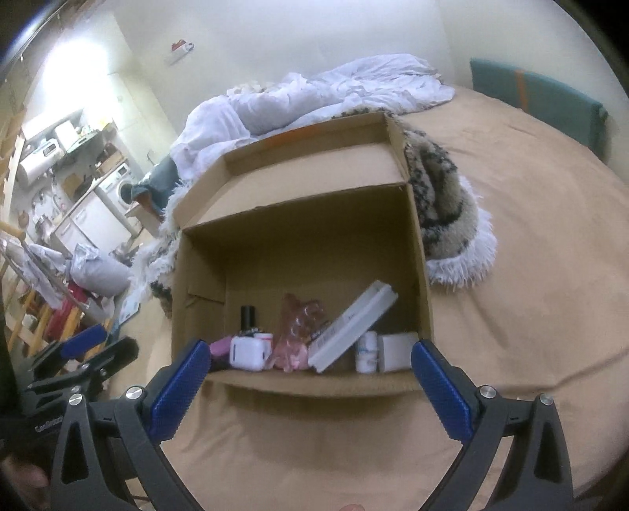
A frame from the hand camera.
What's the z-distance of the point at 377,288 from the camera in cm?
26.7 centimeters

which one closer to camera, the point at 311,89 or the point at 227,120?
the point at 227,120

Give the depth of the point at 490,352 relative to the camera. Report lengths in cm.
21.2 centimeters

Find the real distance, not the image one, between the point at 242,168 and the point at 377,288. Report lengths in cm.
30.4 centimeters

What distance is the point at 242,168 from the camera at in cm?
38.5 centimeters

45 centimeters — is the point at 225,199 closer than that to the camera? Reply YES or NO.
YES

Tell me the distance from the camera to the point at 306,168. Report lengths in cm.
29.8 centimeters

